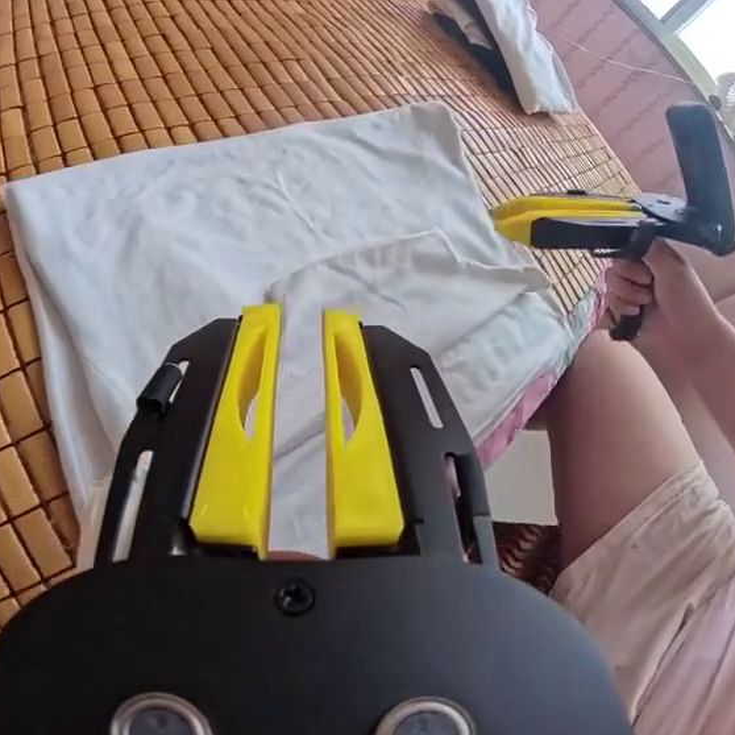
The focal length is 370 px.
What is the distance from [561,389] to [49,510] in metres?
0.508

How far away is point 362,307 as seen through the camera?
28.3 centimetres

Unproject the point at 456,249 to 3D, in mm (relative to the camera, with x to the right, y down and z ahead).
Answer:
(91, -114, 353)

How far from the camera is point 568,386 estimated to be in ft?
1.425

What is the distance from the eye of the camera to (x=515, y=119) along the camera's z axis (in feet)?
1.799

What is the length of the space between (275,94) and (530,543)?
579mm

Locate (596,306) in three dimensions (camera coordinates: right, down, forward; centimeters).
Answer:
(34.4, -7.8, 49.7)

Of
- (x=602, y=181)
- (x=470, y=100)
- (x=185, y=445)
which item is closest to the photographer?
(x=185, y=445)

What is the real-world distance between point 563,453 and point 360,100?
1.550 ft

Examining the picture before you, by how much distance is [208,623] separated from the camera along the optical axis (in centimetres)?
4.5

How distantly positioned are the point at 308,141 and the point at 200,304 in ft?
0.660

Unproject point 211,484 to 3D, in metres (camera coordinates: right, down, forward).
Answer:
(-0.030, 0.024, 0.068)

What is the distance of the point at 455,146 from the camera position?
0.390 metres

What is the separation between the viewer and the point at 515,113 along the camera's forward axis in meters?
0.558

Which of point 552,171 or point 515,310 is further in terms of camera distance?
point 552,171

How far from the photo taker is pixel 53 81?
186 millimetres

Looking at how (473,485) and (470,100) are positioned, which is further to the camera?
(470,100)

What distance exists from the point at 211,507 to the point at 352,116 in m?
0.404

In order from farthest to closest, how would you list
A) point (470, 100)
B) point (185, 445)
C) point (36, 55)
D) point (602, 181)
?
point (602, 181) > point (470, 100) > point (36, 55) > point (185, 445)

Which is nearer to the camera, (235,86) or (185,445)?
(185,445)

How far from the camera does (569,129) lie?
0.692m

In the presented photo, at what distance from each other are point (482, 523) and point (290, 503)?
17.4 cm

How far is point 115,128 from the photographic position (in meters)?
0.213
